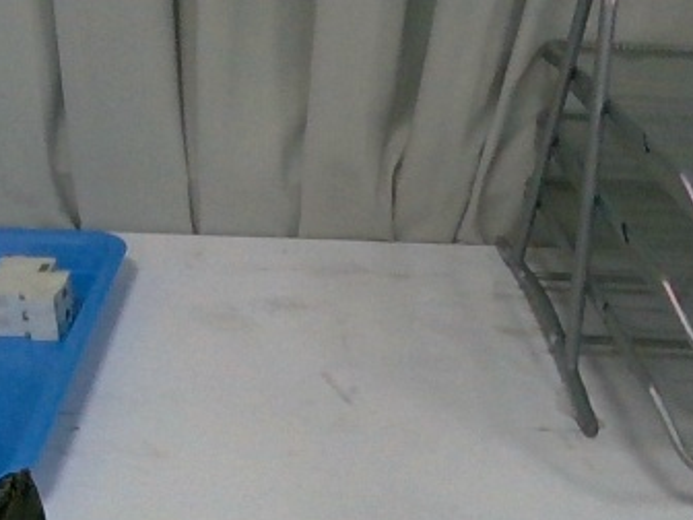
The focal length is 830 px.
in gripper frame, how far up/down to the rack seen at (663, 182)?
down 9.0 cm

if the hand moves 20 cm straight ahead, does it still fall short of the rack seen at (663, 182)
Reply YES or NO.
YES

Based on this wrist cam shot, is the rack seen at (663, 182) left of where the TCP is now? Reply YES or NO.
NO

